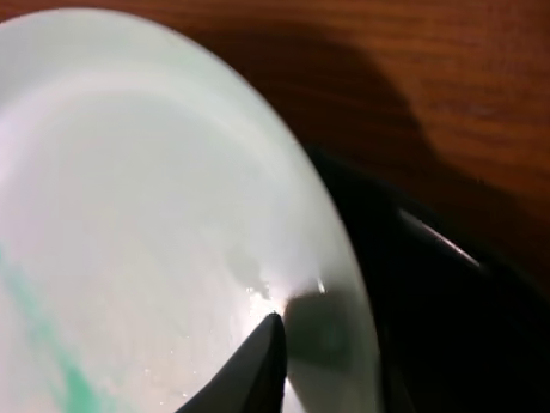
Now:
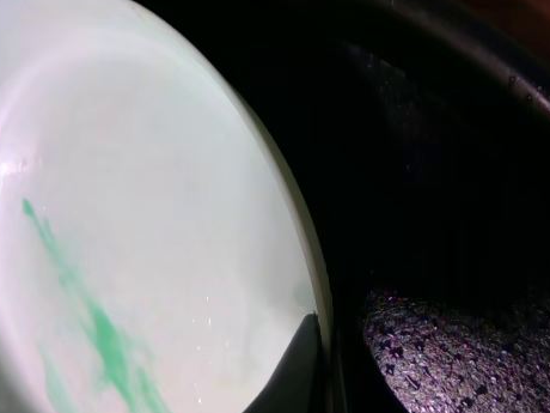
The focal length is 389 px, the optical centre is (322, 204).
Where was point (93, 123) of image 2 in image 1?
[141, 296]
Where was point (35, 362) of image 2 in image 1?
out of view
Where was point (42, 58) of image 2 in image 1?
[111, 214]
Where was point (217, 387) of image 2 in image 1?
out of view
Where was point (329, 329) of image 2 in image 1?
on the gripper
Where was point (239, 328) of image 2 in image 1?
out of view
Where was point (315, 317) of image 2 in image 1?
on the gripper
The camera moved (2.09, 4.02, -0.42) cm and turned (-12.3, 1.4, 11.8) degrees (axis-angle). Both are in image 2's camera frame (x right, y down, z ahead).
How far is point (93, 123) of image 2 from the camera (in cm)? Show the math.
Same point in image 1: (141, 296)
Lens distortion: small
Without the rotation = (141, 296) rotated by (12.3, -1.4, -11.8) degrees = (150, 247)
Disparity in y = 247 - 123 = 124 px
Pixels from centre = 247 - 204 = 43 px
Depth = (focal length * move down - pixels from centre * move ahead) / disparity = (389 * 4.02 - 43 * (-0.42)) / 124 = (1563.78 - (-18.06)) / 124 = 1581.84 / 124 = 12.8 cm
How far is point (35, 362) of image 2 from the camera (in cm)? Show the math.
Same point in image 1: out of view, so can't triangulate
Depth by eye ≈ 15.7 cm
